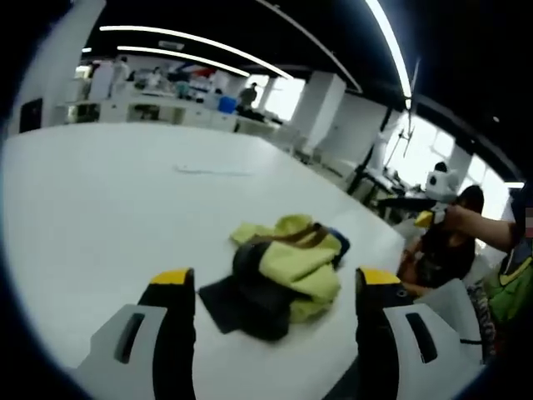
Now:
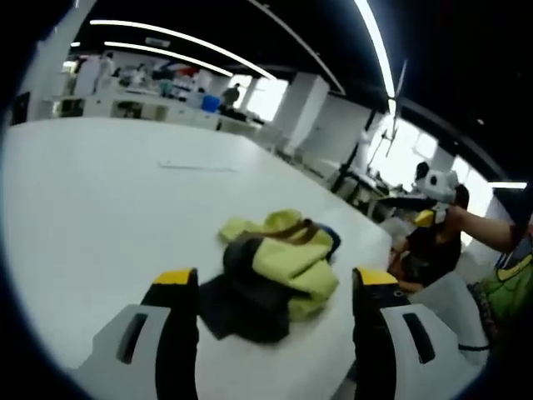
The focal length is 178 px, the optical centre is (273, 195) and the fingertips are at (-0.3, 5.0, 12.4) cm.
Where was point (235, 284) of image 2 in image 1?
[241, 286]
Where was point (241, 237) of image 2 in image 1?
[251, 241]
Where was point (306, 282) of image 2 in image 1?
[309, 286]
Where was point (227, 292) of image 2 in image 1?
[234, 292]
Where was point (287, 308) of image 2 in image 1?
[289, 310]
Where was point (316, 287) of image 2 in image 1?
[318, 291]
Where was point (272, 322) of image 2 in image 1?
[273, 322]
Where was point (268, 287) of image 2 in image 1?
[272, 289]
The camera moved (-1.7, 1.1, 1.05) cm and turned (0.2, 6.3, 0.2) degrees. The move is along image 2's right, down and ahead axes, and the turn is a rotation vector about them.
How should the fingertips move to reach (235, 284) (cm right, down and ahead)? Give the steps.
Match in image 1: (241, 286)
Lens distortion: significant, but it mostly cancels in the depth
Without the rotation = (241, 286) rotated by (-0.2, -6.3, -0.2) degrees = (221, 289)
Parallax in x = 221 - 235 = -14 px
Pixels from centre = 221 - 273 = -52 px
Depth = (focal length × move right - pixels from centre × move ahead) / parallax = (178 × (-1.7) - (-52) × 1.05) / (-14) = (-302.6 - (-54.6)) / (-14) = -248 / (-14) = 17.7 cm
Right of the camera ≈ -4.2 cm
Down from the camera ≈ 9.9 cm
From the fingertips = (right, down, depth) - fingertips = (-4.2, 9.9, 17.7) - (-0.3, 5.0, 12.4) = (-3.9, 4.9, 5.3) cm
Between the fingers? no
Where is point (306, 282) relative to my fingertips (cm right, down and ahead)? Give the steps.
Match in image 1: (309, 286)
Lens distortion: significant, but it mostly cancels in the depth
Without the rotation = (309, 286) rotated by (-0.2, -6.3, -0.2) degrees = (289, 285)
Parallax in x = 289 - 306 = -17 px
Pixels from centre = 289 - 273 = 16 px
Depth = (focal length × move right - pixels from centre × move ahead) / parallax = (178 × (-1.7) - 16 × 1.05) / (-17) = (-302.6 - 16.8) / (-17) = -319.4 / (-17) = 18.8 cm
Right of the camera ≈ 3.9 cm
Down from the camera ≈ 10.3 cm
From the fingertips = (right, down, depth) - fingertips = (3.9, 10.3, 18.8) - (-0.3, 5.0, 12.4) = (4.2, 5.3, 6.4) cm
Between the fingers? no
